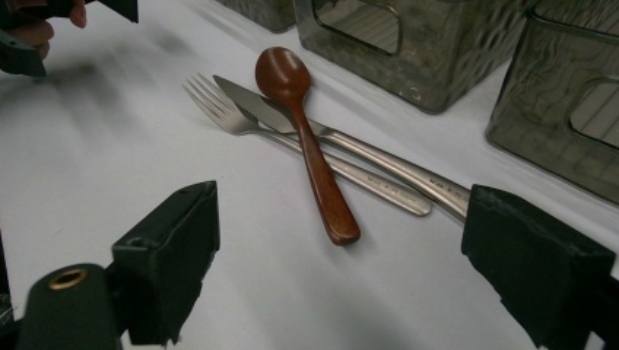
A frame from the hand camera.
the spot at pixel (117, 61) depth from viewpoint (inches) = 12.9
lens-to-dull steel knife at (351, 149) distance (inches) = 7.8
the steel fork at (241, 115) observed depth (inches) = 9.3
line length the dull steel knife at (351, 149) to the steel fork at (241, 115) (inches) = 3.5
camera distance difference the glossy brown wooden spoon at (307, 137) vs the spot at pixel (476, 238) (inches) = 4.3
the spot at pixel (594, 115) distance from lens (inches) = 7.5
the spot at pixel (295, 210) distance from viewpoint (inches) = 7.1
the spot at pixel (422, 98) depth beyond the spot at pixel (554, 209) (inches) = 2.0
